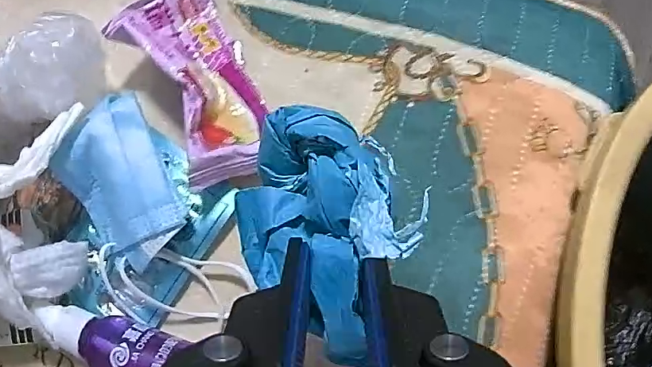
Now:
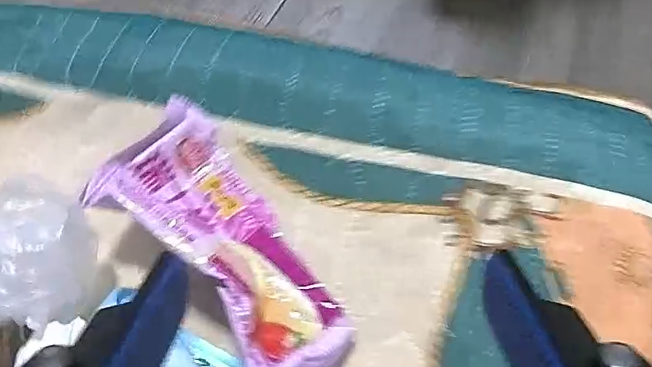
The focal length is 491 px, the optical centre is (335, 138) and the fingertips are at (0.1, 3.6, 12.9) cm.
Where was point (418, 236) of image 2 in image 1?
[352, 81]
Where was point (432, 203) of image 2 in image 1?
[367, 56]
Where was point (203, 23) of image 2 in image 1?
out of view
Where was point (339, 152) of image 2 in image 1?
[300, 12]
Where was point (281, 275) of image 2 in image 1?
[236, 96]
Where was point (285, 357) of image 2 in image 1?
[219, 147]
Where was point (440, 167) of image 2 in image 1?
[379, 28]
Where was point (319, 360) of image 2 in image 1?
[248, 157]
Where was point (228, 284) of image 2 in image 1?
[189, 90]
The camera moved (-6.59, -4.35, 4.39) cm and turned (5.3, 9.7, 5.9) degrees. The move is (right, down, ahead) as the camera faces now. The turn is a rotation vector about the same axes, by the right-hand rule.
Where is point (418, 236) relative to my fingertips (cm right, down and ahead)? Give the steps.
Same point in image 1: (352, 81)
Lens distortion: small
Corrected for the turn = (352, 81) rotated by (-5.3, -9.7, -5.9) degrees = (265, 129)
Disparity in x = 265 − 418 = -153 px
Pixels from centre = 265 − 335 = -70 px
Depth = (focal length × move right − pixels from centre × move ahead) ÷ disparity = (491 × (-6.59) − (-70) × 4.39) ÷ (-153) = (-3235.69 − (-307.3)) ÷ (-153) = -2928.39 ÷ (-153) = 19.1 cm
Right of the camera = (x − centre x) × depth ÷ focal length = (418 − 335) × 19.1 ÷ 491 = 3.2 cm
Down from the camera = (y − centre y) × depth ÷ focal length = (236 − 138) × 19.1 ÷ 491 = 3.8 cm
From the fingertips = (right, down, depth) − fingertips = (3.2, 3.8, 19.1) − (0.1, 3.6, 12.9) = (3.1, 0.2, 6.2) cm
If I closed now, would that point be between the fingertips? no
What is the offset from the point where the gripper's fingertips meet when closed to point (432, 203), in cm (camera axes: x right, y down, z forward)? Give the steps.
Same point in image 1: (367, 56)
Lens distortion: small
Corrected for the turn = (367, 56) rotated by (-5.3, -9.7, -5.9) degrees = (278, 103)
Disparity in x = 278 − 432 = -154 px
Pixels from centre = 278 − 335 = -57 px
Depth = (focal length × move right − pixels from centre × move ahead) ÷ disparity = (491 × (-6.59) − (-57) × 4.39) ÷ (-154) = (-3235.69 − (-250.23)) ÷ (-154) = -2985.46 ÷ (-154) = 19.4 cm
Right of the camera = (x − centre x) × depth ÷ focal length = (432 − 335) × 19.4 ÷ 491 = 3.8 cm
Down from the camera = (y − centre y) × depth ÷ focal length = (203 − 138) × 19.4 ÷ 491 = 2.6 cm
From the fingertips = (right, down, depth) − fingertips = (3.8, 2.6, 19.4) − (0.1, 3.6, 12.9) = (3.7, -1.0, 6.5) cm
If I closed now, would that point be between the fingertips? no
